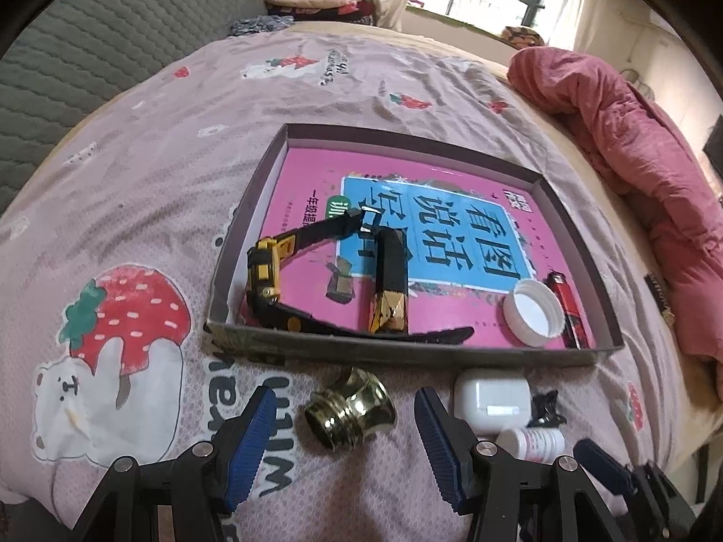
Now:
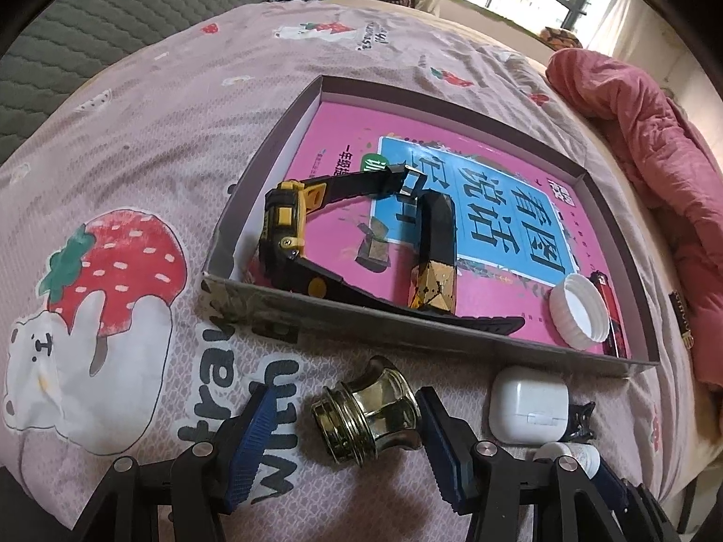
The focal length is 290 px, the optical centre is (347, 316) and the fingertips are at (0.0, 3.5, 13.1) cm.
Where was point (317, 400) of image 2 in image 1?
[309, 403]
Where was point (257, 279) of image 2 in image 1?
[248, 320]
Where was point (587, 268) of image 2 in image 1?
[544, 269]
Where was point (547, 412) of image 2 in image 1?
[507, 405]
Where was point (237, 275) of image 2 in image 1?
[231, 319]
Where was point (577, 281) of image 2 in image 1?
[531, 285]
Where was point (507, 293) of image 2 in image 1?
[460, 306]
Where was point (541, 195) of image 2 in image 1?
[496, 207]
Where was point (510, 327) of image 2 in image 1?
[460, 337]
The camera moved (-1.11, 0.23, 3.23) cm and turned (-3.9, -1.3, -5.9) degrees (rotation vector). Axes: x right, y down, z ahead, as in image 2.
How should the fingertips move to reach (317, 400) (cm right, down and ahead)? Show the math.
In image 1: (309, 403)
Lens distortion: too large to triangulate
Depth ≈ 11.8 cm
Right of the camera = (x - centre x) * depth / focal length = (317 - 347) * 11.8 / 290 = -1.2 cm
Down from the camera = (y - centre y) * depth / focal length = (400 - 316) * 11.8 / 290 = 3.4 cm
Offset = (right, down, depth) - fingertips = (-1.2, 3.4, 11.8) - (0.0, 3.5, 13.1) = (-1.2, -0.1, -1.3) cm
Would closing now pinch that exact spot? yes
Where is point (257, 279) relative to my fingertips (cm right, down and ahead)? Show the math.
In image 1: (248, 320)
Lens distortion: small
Without the rotation = (248, 320) rotated by (3.9, 1.3, 5.9) degrees = (256, 291)
Parallax in y = 291 - 279 = 12 px
Pixels from centre = 291 - 316 = -25 px
Depth = (focal length * move down - pixels from centre * move ahead) / parallax = (290 * 0.23 - (-25) * 3.23) / 12 = (66.7 - (-80.75)) / 12 = 147.45 / 12 = 12.3 cm
Right of the camera = (x - centre x) * depth / focal length = (257 - 347) * 12.3 / 290 = -3.8 cm
Down from the camera = (y - centre y) * depth / focal length = (279 - 316) * 12.3 / 290 = -1.6 cm
Offset = (right, down, depth) - fingertips = (-3.8, -1.6, 12.3) - (0.0, 3.5, 13.1) = (-3.8, -5.1, -0.8) cm
Would closing now pinch that exact spot? no
